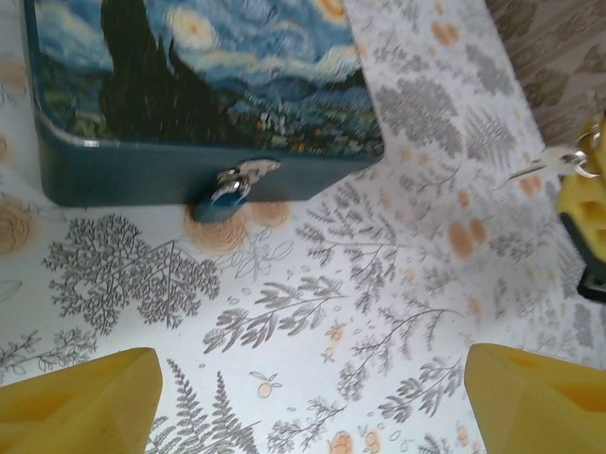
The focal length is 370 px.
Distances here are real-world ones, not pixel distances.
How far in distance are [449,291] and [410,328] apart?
68 mm

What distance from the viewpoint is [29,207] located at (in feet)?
0.57

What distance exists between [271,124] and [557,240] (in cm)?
51.0

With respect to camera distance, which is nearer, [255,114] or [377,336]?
[255,114]

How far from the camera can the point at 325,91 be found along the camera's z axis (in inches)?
8.12

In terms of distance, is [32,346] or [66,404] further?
[32,346]

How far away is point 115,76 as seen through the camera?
5.46 inches

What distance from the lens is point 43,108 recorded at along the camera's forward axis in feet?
0.40

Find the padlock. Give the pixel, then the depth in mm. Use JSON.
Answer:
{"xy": [224, 196], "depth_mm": 201}

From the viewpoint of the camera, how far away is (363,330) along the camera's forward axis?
26.8 centimetres

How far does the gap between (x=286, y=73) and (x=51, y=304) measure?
159 mm

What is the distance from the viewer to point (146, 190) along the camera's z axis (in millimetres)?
183

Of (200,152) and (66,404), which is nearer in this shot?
(66,404)

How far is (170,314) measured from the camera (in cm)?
19.6

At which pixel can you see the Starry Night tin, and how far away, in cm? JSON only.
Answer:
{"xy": [200, 71], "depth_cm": 16.1}

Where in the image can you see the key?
(548, 161)

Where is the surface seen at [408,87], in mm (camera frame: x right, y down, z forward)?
(114, -156, 409)

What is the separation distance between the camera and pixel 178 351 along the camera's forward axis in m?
0.19

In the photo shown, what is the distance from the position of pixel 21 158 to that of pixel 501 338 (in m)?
0.41

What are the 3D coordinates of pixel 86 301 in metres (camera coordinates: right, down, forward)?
(-0.106, 0.035, 0.176)
